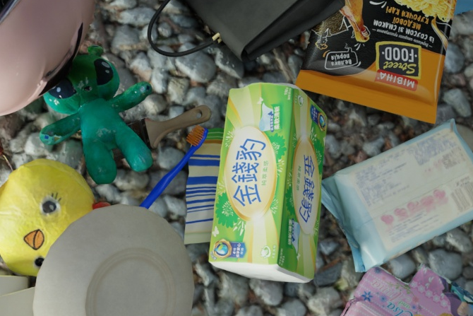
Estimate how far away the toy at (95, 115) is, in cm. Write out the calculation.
Endpoints: (97, 46), (97, 184)
Actual span ≈ 15.1 cm
Span in pixels = 184 - 46 = 138 px
Focal length ≈ 650 px
Distance from the camera = focal length · actual span / span in pixels = 650 · 15.1 / 138 = 71.1 cm
